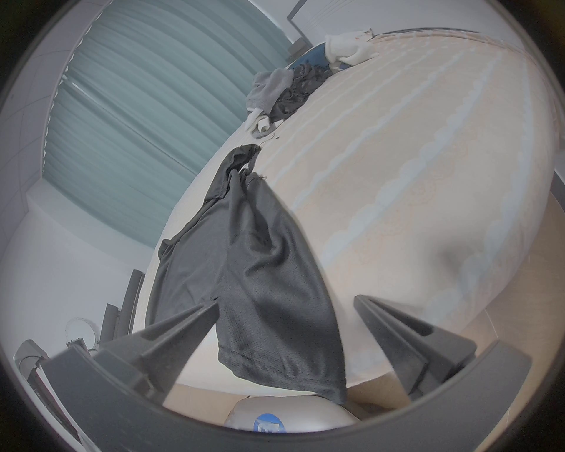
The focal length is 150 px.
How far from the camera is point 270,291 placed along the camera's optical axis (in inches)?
4.48

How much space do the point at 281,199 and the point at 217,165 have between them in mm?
643

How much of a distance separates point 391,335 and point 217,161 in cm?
91.6

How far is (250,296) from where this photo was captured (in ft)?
0.39

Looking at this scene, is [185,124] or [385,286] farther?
[185,124]

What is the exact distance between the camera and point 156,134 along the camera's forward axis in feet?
3.79

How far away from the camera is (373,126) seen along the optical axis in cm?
14.3

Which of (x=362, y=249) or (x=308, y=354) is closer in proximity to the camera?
(x=308, y=354)

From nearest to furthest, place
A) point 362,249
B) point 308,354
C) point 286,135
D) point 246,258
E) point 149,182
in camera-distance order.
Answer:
point 308,354
point 362,249
point 246,258
point 286,135
point 149,182

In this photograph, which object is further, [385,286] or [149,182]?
[149,182]

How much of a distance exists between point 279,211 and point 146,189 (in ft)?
7.23

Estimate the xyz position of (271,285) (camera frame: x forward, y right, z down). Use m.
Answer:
(0.117, -0.008, 0.047)

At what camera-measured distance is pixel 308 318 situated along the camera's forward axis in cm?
9.0

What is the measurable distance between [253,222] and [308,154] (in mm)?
122

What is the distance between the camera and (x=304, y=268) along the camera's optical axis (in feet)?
0.37

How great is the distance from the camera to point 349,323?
0.266ft

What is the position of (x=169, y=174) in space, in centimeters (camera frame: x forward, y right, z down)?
(148.6, -131.1, -60.0)

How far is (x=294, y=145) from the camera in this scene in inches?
9.53

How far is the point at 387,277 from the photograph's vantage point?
7.9 cm

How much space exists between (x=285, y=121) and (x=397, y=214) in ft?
1.21

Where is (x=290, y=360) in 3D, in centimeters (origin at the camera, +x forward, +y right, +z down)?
(7.7, 0.6, 8.5)

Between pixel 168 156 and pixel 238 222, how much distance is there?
182.7cm

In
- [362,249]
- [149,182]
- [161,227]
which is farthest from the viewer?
[161,227]
